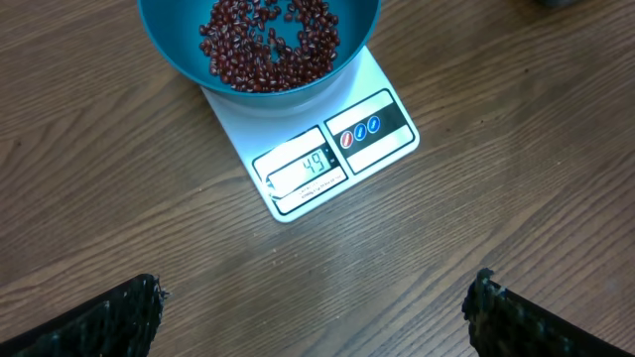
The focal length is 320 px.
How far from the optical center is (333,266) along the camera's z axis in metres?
0.289

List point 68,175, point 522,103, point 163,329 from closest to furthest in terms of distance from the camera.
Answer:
point 163,329, point 68,175, point 522,103

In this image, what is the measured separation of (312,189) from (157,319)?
0.195m

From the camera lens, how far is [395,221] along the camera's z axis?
0.298m

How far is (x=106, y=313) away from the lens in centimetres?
7.3

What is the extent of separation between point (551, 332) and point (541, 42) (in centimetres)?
37.3

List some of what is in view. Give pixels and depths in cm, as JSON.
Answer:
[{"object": "white scale", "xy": [332, 149], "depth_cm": 28.9}, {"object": "blue bowl", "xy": [257, 45], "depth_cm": 27.5}]

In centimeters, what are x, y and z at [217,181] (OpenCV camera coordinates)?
(-9.4, 0.2, 29.8)

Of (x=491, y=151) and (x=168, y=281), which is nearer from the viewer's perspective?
(x=168, y=281)

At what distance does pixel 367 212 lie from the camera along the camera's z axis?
0.979 ft

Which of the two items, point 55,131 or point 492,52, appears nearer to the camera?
point 55,131

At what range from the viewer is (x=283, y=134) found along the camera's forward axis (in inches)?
11.29

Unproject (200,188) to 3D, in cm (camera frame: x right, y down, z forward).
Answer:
(-10.9, 0.9, 29.7)

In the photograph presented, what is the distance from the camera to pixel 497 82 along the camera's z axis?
0.326 m

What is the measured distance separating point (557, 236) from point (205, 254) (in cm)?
32.6

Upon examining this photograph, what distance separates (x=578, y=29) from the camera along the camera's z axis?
0.340 meters

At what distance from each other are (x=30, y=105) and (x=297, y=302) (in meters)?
0.314

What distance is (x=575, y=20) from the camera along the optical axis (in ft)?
1.121
